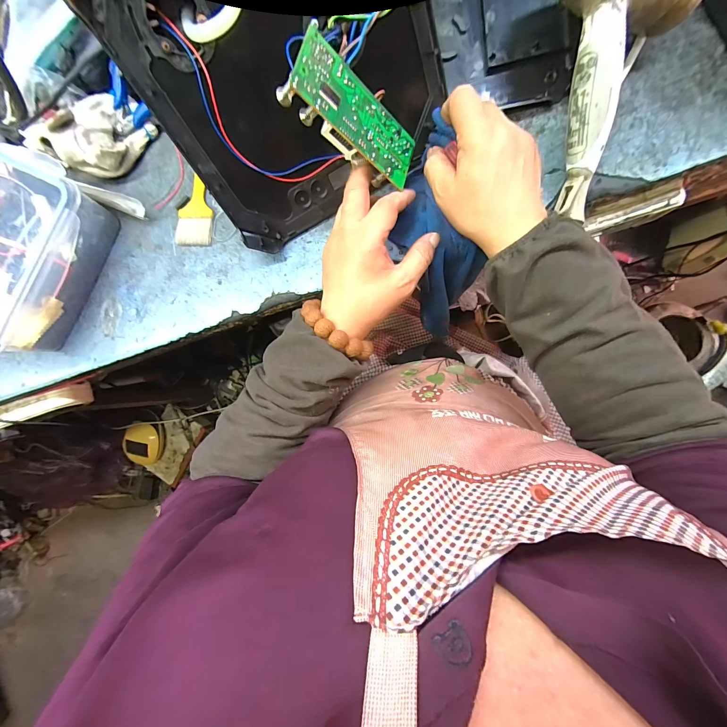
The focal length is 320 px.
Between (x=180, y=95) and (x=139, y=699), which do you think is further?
(x=180, y=95)

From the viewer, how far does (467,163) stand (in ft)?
0.93

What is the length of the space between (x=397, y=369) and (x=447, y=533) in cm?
23.4

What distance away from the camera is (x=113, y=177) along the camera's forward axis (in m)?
0.40

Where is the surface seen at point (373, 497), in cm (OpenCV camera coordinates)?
(0.6, 8.8, 21.3)

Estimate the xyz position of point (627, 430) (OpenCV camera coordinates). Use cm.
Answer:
(23.4, 6.0, 28.6)

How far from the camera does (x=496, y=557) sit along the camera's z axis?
166 millimetres

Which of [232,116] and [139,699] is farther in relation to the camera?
[232,116]

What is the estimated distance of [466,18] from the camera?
0.34 meters

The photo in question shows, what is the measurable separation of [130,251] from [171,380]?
77.4 cm

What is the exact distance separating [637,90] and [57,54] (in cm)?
64.6

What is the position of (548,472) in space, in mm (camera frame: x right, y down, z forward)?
(134, 79, 234)

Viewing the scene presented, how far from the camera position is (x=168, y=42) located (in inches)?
10.00

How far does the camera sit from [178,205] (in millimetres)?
396

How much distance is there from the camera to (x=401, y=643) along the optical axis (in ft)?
0.47

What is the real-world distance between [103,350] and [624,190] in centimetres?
61.6

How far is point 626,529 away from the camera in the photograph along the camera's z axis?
16.3 centimetres

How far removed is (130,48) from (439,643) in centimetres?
43.8

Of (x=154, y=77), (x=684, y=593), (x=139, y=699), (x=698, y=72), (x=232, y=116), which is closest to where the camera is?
(x=139, y=699)

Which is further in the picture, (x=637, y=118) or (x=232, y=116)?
(x=232, y=116)

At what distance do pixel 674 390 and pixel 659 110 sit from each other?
0.967ft

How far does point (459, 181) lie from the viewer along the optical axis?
0.29 metres

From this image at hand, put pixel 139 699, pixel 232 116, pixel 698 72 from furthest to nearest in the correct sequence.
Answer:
pixel 232 116 > pixel 698 72 > pixel 139 699
